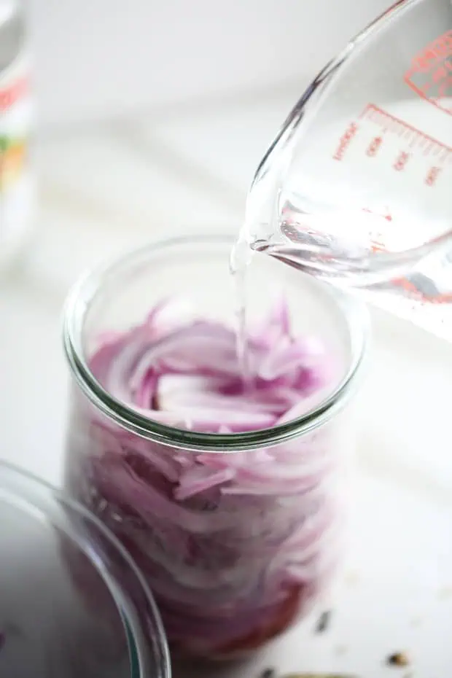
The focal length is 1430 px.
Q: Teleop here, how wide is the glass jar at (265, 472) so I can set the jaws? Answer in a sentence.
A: For the glass jar at (265, 472), the width is 4.0 inches.
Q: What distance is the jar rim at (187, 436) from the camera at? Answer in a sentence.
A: In this image, the depth of the jar rim at (187, 436) is roughly 18.7 inches.
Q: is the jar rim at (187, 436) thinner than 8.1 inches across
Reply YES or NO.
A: YES.
